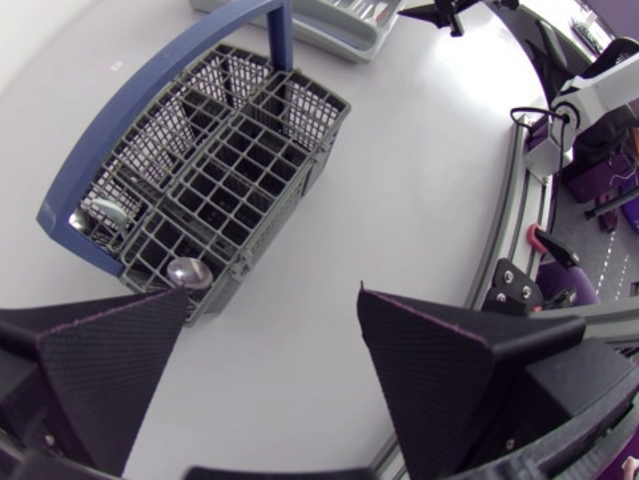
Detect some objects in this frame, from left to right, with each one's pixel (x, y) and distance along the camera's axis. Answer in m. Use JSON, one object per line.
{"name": "metal spoon", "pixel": [77, 220], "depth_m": 0.198}
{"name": "metal spoon", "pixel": [185, 272], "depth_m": 0.181}

